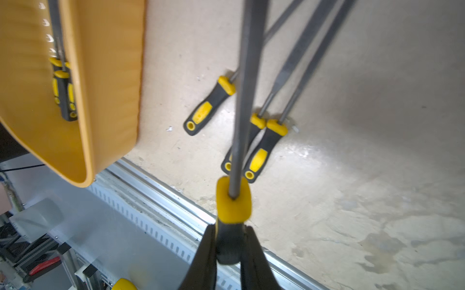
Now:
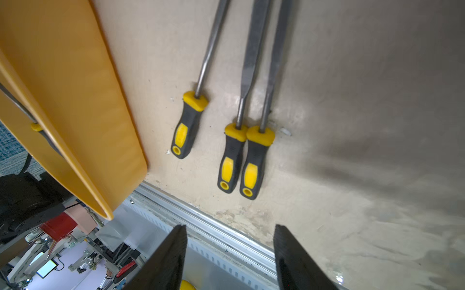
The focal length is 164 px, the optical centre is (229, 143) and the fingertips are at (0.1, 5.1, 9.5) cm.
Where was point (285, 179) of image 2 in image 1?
[282, 169]
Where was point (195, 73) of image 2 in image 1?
[234, 62]
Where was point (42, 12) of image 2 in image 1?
out of view
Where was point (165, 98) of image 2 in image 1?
[190, 75]
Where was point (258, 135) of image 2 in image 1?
[276, 126]
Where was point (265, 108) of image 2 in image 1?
[289, 106]
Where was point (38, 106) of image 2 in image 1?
[79, 38]
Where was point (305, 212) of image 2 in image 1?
[289, 200]
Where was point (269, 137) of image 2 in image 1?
[285, 129]
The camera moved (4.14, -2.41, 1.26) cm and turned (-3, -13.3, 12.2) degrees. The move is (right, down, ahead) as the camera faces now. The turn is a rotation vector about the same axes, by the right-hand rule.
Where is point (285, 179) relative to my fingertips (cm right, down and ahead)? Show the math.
Same point in image 1: (282, 169)
Lens distortion: small
Without the rotation = (282, 169) rotated by (3, 13.3, -12.2) degrees = (332, 145)
Disparity in x = 332 - 285 = 47 px
Pixels from centre = 332 - 229 = 103 px
Depth = (focal length * move right - pixels from centre * move ahead) / disparity = (164 * 4.14 - 103 * 1.26) / 47 = (678.96 - 129.78) / 47 = 549.18 / 47 = 11.7 cm
Right of the camera ≈ 4.0 cm
Down from the camera ≈ 2.4 cm
From the fingertips = (right, down, depth) - fingertips = (4.0, 2.4, 11.7) - (0.1, 5.1, 9.5) = (3.9, -2.7, 2.2) cm
Would closing now pinch that exact spot? no
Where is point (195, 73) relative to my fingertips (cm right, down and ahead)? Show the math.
Same point in image 1: (234, 62)
Lens distortion: small
Without the rotation = (234, 62) rotated by (3, 13.3, -12.2) degrees = (254, 46)
Disparity in x = 254 - 195 = 59 px
Pixels from centre = 254 - 229 = 25 px
Depth = (focal length * move right - pixels from centre * move ahead) / disparity = (164 * 4.14 - 25 * 1.26) / 59 = (678.96 - 31.5) / 59 = 647.46 / 59 = 11.0 cm
Right of the camera ≈ -2.3 cm
Down from the camera ≈ -4.5 cm
From the fingertips = (right, down, depth) - fingertips = (-2.3, -4.5, 11.0) - (0.1, 5.1, 9.5) = (-2.4, -9.6, 1.5) cm
Would closing now pinch that exact spot? no
